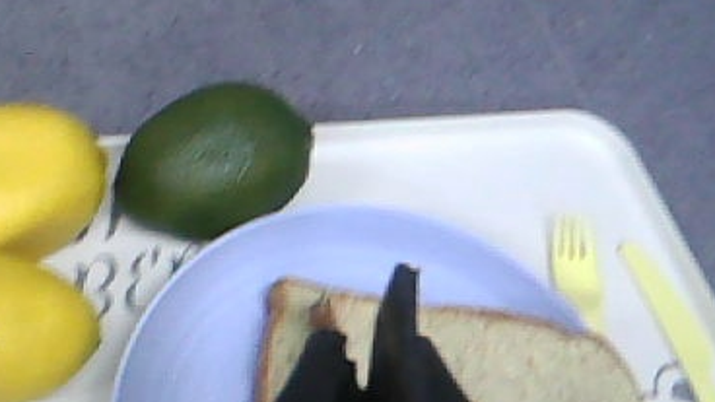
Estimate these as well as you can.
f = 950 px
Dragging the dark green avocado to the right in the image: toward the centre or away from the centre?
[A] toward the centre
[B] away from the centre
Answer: [A] toward the centre
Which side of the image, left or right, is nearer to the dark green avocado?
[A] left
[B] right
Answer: [A] left
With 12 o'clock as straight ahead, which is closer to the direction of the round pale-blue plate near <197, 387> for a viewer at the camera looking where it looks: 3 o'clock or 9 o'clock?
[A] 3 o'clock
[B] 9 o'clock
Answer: [B] 9 o'clock
